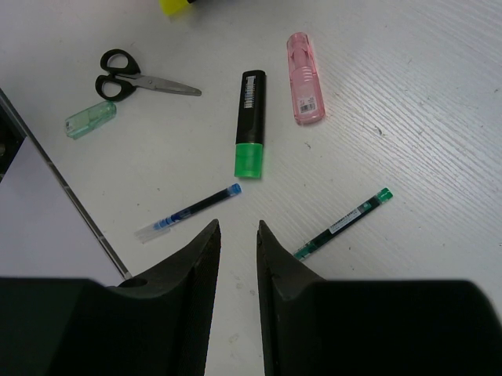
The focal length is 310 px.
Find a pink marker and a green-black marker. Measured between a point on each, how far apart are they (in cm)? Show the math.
Pink marker: at (306, 88), depth ≈ 27.3 cm
Green-black marker: at (252, 105), depth ≈ 29.4 cm
Difference in the image plane ≈ 4.9 cm
Depth difference = 29.4 - 27.3 = 2.1 cm
Distance = √(difference in the image plane² + depth difference²) = √(4.9² + 2.1²) = 5.3 cm
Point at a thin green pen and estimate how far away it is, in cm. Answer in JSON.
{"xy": [384, 195], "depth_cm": 24.9}
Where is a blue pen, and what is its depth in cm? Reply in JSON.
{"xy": [158, 229], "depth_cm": 34.7}
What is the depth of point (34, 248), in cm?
44.0
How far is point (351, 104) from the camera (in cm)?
26.9
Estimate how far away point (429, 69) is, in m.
0.245
